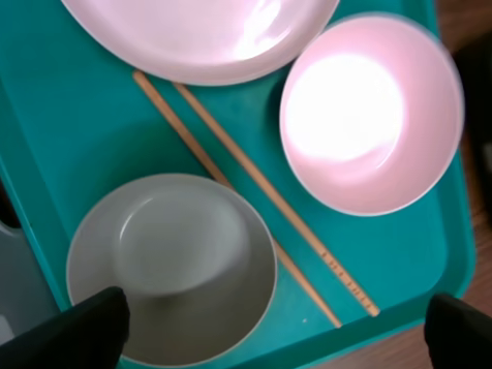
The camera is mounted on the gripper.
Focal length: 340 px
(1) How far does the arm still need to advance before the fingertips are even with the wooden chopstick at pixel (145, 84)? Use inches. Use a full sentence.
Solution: Only counting the approach direction, the wooden chopstick at pixel (145, 84) is forward of the fingertip plane by 6.1 in.
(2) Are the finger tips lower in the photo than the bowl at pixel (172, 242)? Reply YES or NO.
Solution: YES.
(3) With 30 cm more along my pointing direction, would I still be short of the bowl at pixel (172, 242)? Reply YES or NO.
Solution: NO
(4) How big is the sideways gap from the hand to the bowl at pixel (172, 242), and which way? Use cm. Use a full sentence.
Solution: Measured left/right from the fingertips, the bowl at pixel (172, 242) sits 7.5 cm to the left.
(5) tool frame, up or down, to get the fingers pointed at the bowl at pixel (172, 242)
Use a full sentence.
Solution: For pointing at the bowl at pixel (172, 242), the required vertical shift in the gripper's own frame is down.
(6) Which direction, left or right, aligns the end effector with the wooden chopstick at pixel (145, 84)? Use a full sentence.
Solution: Relative to the end effector, the wooden chopstick at pixel (145, 84) falls on the left.
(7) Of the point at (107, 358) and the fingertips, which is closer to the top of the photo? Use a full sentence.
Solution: The fingertips are closer to the top edge than the point at (107, 358).
